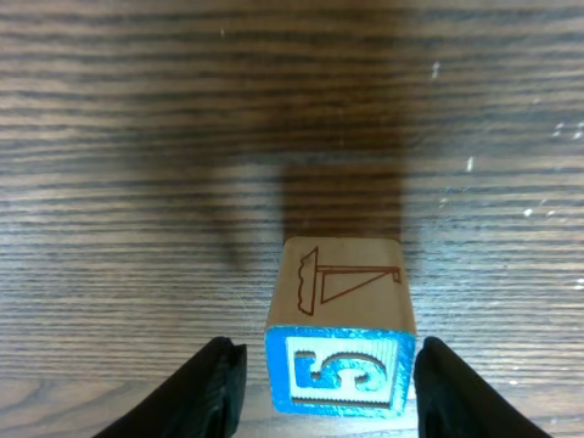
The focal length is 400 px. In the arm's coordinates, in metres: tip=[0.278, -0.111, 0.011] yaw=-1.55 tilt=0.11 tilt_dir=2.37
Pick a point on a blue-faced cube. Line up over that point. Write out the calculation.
Blue-faced cube: at (341, 324)
Where the gripper would land: (312, 359)
Error right in the picture: about 0.006 m
Error up in the picture: about 0.019 m
Picture right, in the arm's axes = (cos(yaw), sin(yaw)) = (cos(-1.55), sin(-1.55)) = (0.021, -1.000)
Picture up, in the arm's axes = (-sin(yaw), cos(yaw)) = (1.000, 0.021)
Move = error right * picture right + error up * picture up = 0.006 * (0.021, -1.000) + 0.019 * (1.000, 0.021) = (0.019, -0.006) m
New position = tip + move = (0.278, -0.111) + (0.019, -0.006) = (0.297, -0.117) m
Length of the move = sqrt(0.019^2 + (-0.006)^2) = 0.01992 m
Lined up before the move (within 0.02 m)? 0.01992 < 0.02, so yes
